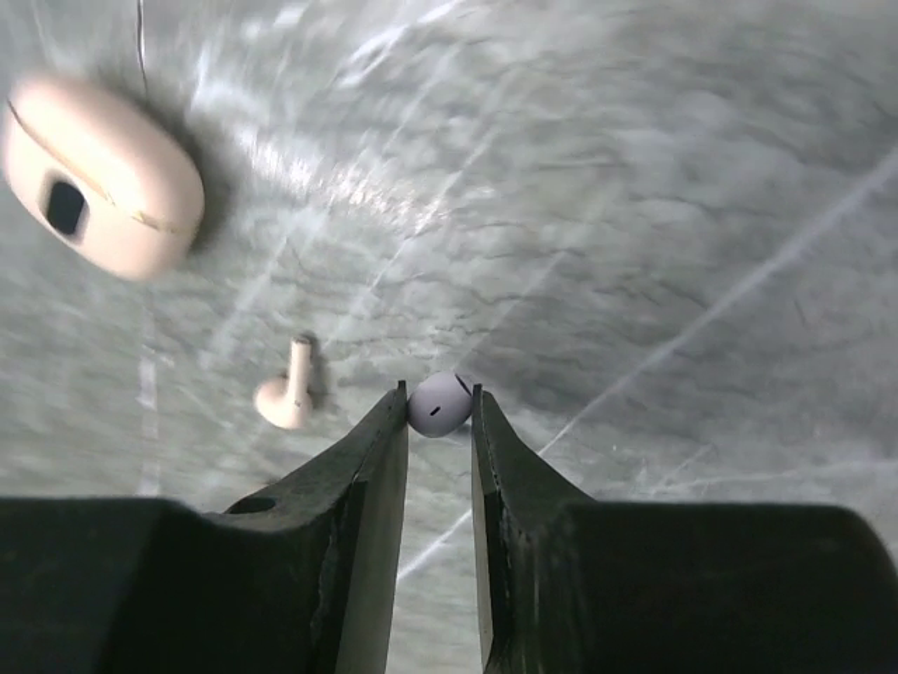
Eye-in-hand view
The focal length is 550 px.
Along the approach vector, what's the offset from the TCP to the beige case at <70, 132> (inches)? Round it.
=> 2 inches along the approach axis.
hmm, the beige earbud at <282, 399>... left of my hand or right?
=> I'd say left.
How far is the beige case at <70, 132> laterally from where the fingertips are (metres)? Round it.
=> Just about 0.09 metres left.
